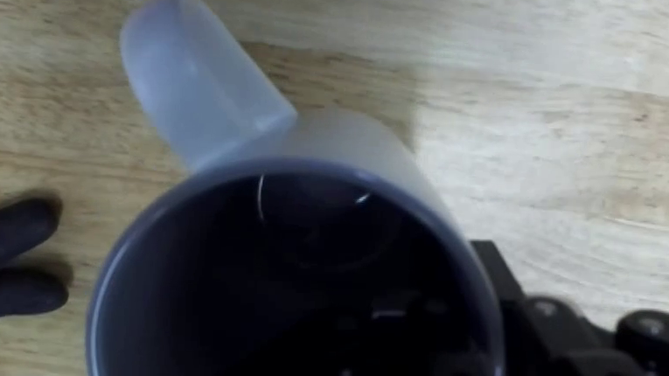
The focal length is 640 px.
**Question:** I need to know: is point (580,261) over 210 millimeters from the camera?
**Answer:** yes

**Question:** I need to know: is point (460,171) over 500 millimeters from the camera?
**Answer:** no

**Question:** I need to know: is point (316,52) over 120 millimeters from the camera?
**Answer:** yes

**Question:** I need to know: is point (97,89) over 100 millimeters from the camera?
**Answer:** yes

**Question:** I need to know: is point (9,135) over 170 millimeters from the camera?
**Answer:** yes

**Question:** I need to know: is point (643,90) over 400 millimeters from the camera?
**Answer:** no

